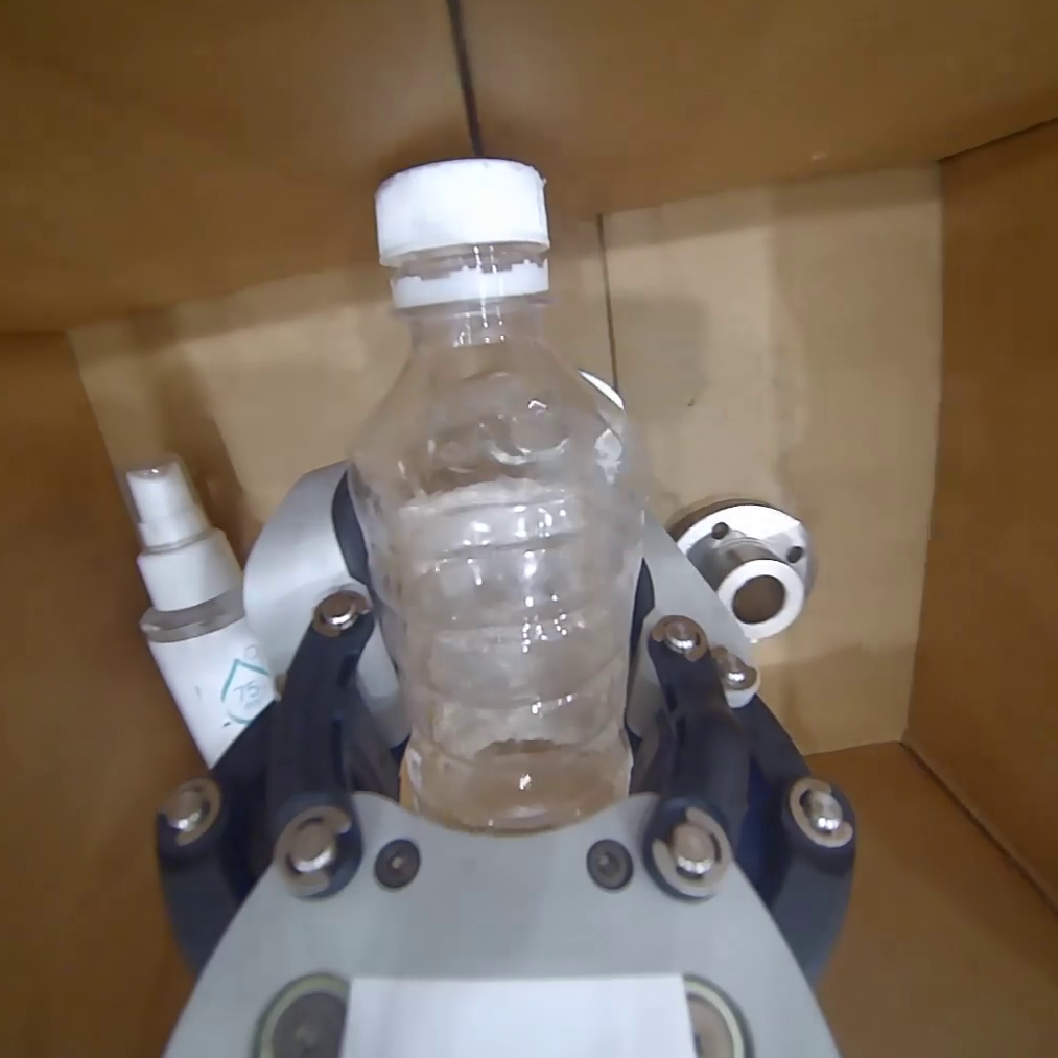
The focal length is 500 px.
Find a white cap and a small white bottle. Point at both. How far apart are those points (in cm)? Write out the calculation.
White cap: pixel (465, 202), depth ≈ 8.4 cm
Small white bottle: pixel (205, 650), depth ≈ 15.2 cm
Gap across the image ≈ 12.9 cm
Depth gap = 15.2 - 8.4 = 6.8 cm
Straight-line distance = √(gap across the image² + depth gap²) = √(12.9² + 6.8²) = 14.6 cm
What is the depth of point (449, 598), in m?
0.09
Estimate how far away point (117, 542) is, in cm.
17.0
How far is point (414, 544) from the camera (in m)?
0.09
